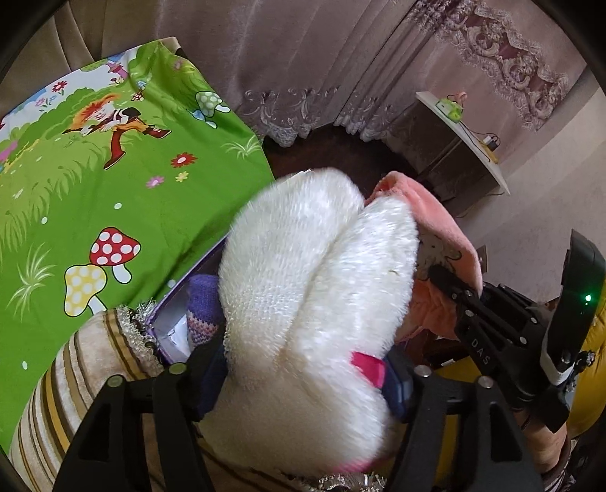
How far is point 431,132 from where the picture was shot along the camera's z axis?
4.298 feet

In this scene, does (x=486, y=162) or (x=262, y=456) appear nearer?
(x=262, y=456)

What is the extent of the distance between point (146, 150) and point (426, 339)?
1.322m

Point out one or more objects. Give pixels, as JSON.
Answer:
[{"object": "green cartoon sheet", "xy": [95, 189]}, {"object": "striped cushion", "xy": [67, 386]}]

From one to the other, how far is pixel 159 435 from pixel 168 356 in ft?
0.496

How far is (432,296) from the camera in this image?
18.6cm

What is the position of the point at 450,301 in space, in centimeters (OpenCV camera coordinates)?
(12.9, 3.4, 16.5)

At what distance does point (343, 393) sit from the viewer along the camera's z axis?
0.219 feet

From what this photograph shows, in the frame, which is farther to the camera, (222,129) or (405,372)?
(222,129)

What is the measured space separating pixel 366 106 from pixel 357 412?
5.664 ft

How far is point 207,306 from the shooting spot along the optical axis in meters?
0.205

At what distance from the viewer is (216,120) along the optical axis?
30.3 cm

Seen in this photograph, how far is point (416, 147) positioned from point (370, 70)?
707mm

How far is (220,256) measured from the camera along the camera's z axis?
0.805 ft

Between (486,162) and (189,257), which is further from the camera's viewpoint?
(486,162)

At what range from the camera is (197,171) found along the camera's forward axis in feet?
0.874

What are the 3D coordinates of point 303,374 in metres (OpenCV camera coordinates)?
(0.002, 0.038, 0.071)

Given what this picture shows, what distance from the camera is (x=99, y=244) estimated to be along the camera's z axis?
18.3 centimetres
